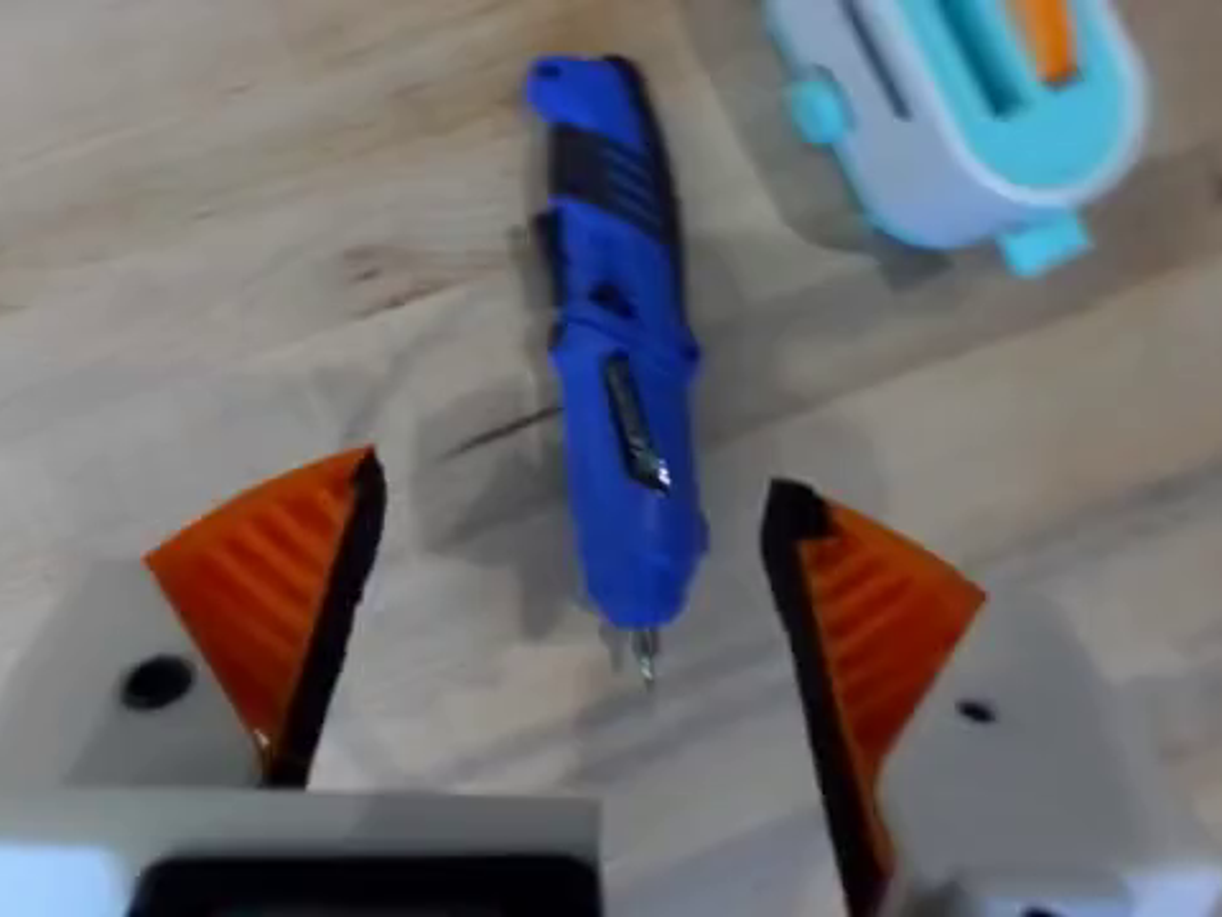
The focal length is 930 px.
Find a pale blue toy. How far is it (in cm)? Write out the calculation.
Position in the image: (966, 115)
Edge pixels: (805, 137), (1141, 137)
Apparent size = 1141 − 805 = 336 px
True size ≈ 10.5 cm
Distance = focal length × true size ÷ apparent size = 930 × 10.5 ÷ 336 = 29.1 cm
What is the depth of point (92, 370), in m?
0.349
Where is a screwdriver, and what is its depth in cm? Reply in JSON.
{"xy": [619, 383], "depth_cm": 31.8}
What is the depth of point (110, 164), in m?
0.350
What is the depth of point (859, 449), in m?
0.366
